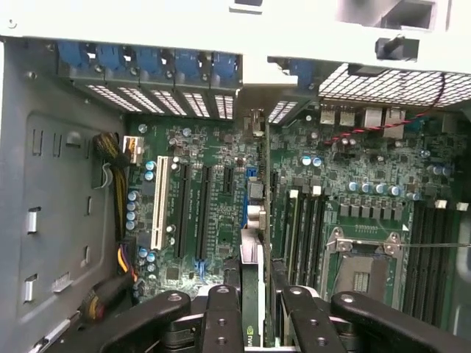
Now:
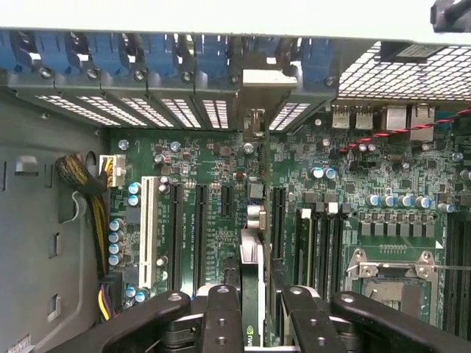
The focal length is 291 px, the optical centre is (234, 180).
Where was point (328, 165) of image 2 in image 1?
[315, 155]
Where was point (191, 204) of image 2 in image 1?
[198, 182]
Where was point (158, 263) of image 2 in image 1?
[168, 230]
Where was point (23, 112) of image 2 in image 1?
[74, 97]
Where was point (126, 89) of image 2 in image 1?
[158, 84]
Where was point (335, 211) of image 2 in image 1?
[319, 193]
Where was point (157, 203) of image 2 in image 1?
[169, 179]
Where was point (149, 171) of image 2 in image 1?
[163, 152]
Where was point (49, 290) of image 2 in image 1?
[81, 242]
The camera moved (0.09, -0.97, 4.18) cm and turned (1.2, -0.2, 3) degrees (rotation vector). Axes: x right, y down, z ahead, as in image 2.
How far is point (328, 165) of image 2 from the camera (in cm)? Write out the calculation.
In image 1: (315, 155)
Lens distortion: small
Without the rotation = (315, 155) rotated by (-1.2, 0.2, -3) degrees = (315, 157)
Disparity in x = 315 − 328 = -13 px
Pixels from centre = 315 − 234 = 81 px
Depth = (focal length × move right − pixels from centre × move ahead) / disparity = (291 × 0.09 − 81 × 4.18) / (-13) = (26.19 − 338.58) / (-13) = -312.39 / (-13) = 24.0 cm
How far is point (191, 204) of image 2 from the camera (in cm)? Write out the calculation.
In image 1: (198, 182)
Lens distortion: small
Without the rotation = (198, 182) rotated by (-1.2, 0.2, -3) degrees = (199, 190)
Disparity in y = 190 − 204 = -14 px
Pixels from centre = 190 − 180 = 10 px
Depth = (focal length × move down − pixels from centre × move ahead) / disparity = (291 × (-0.97) − 10 × 4.18) / (-14) = (-282.27 − 41.8) / (-14) = -324.07 / (-14) = 23.1 cm
